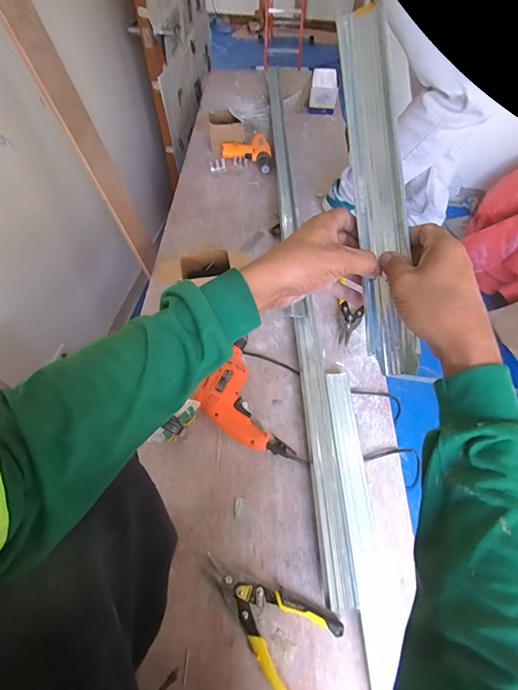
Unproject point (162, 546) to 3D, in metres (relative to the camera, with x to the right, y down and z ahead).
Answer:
(-0.109, 0.228, 0.420)

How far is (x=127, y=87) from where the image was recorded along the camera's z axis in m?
1.427

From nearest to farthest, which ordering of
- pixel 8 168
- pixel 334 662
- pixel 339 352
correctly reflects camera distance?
pixel 334 662
pixel 339 352
pixel 8 168

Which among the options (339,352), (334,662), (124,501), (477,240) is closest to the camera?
(124,501)

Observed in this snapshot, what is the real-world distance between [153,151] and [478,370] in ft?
5.866

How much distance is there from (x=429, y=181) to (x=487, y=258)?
3.178 ft

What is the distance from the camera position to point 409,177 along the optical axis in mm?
904

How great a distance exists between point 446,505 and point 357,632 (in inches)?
17.92

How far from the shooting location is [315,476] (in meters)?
0.700

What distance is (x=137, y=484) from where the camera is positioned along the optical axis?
38.4 centimetres

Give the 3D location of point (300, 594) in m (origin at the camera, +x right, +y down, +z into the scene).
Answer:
(0.069, 0.414, 0.622)

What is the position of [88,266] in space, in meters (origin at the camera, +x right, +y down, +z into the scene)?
(-0.711, -0.328, 1.508)

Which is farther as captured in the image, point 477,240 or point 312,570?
point 477,240

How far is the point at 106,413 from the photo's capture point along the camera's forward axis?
297 millimetres

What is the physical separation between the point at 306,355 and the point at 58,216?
1.074m

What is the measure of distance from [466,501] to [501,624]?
70 millimetres

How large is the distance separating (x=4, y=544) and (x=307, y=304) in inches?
29.11

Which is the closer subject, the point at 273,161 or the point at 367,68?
the point at 367,68

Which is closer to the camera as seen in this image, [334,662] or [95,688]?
[95,688]

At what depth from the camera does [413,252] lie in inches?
15.23

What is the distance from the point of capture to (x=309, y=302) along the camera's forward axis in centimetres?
89.6

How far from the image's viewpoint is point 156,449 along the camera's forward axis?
780 millimetres

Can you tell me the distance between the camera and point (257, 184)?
1207 mm
